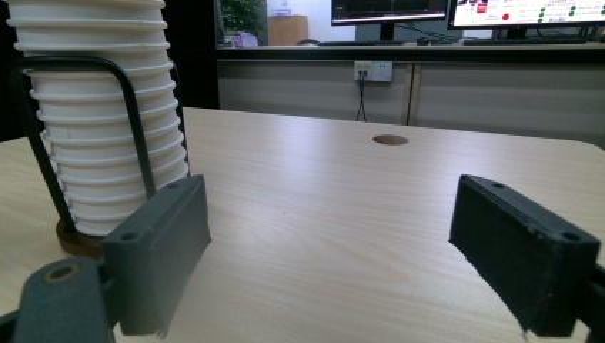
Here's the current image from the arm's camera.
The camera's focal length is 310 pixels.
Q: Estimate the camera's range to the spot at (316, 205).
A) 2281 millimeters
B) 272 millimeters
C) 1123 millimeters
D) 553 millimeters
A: B)
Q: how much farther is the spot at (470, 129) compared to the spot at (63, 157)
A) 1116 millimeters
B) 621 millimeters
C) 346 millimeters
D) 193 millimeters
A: A)
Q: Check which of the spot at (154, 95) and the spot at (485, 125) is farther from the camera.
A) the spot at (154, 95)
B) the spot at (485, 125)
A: B)
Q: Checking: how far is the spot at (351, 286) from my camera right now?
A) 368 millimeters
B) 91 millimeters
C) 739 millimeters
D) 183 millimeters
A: D)
